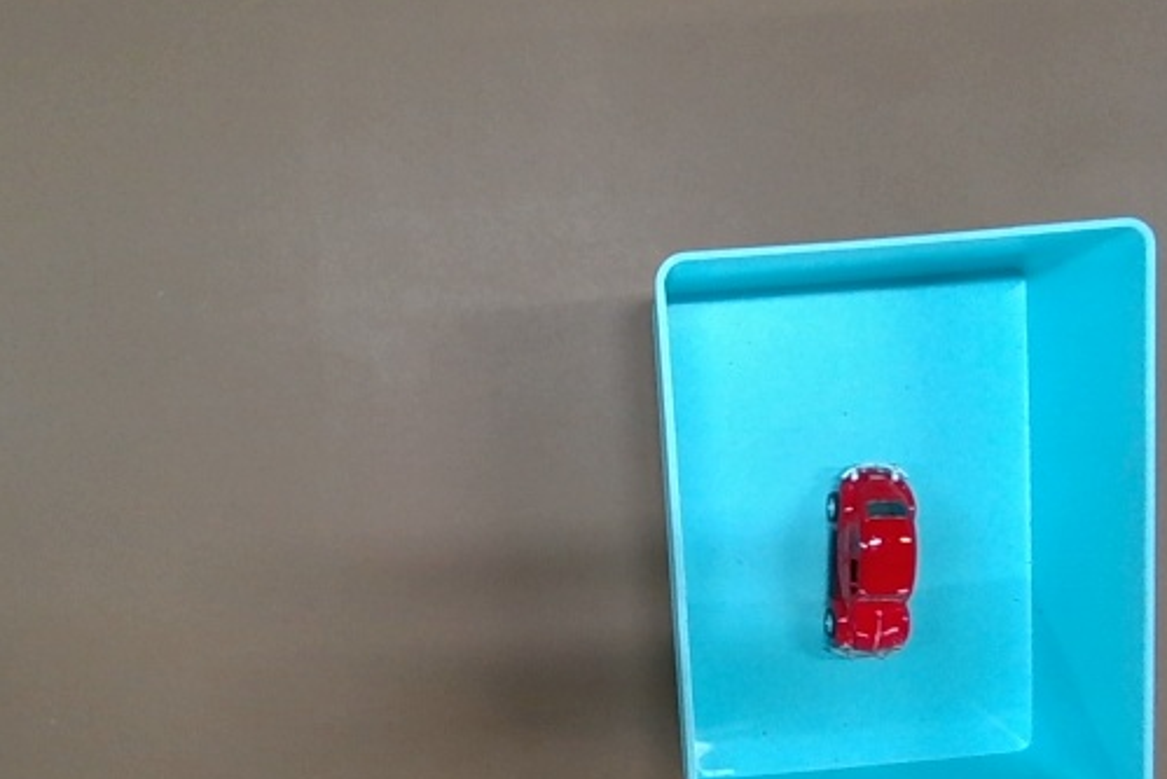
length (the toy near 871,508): 0.111 m
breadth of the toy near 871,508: 0.046 m
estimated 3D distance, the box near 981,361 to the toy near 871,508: 0.118 m
